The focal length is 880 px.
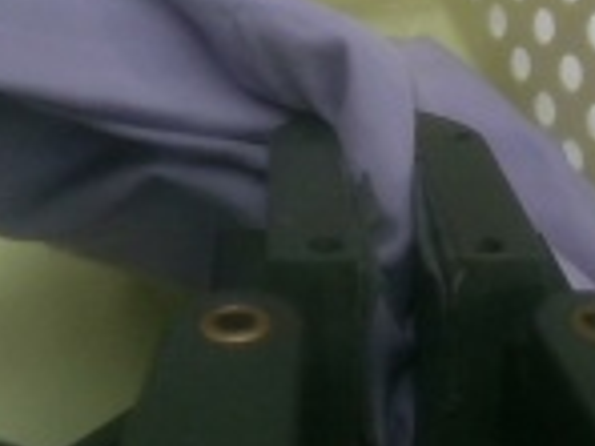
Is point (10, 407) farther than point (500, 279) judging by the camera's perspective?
Yes

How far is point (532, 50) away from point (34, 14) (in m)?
0.148

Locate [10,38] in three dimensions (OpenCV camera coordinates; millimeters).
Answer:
(-36, -23, 106)

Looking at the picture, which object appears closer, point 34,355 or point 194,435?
point 194,435

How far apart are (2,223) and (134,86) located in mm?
34

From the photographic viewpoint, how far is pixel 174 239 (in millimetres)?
128

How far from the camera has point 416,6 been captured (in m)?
0.258

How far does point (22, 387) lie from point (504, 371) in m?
0.144

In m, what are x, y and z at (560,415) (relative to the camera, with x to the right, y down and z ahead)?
(0.020, 0.014, 0.068)

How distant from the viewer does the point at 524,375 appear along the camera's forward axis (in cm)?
7.6

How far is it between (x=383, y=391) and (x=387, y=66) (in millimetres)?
39

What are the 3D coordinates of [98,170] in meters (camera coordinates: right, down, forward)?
(-0.027, -0.007, 0.119)

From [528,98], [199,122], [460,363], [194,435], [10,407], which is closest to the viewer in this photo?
[194,435]

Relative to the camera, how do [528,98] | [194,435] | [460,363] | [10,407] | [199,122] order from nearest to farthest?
1. [194,435]
2. [460,363]
3. [199,122]
4. [10,407]
5. [528,98]

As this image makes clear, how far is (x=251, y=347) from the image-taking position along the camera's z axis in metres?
0.069

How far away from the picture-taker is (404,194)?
0.316ft

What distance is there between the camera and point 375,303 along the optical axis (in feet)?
0.290

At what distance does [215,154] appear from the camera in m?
0.111

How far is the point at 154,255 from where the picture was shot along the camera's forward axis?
5.26 inches

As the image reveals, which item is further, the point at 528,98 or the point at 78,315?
the point at 528,98

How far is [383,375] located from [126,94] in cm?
4.6

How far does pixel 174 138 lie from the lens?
0.361 ft

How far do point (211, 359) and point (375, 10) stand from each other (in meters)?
0.204
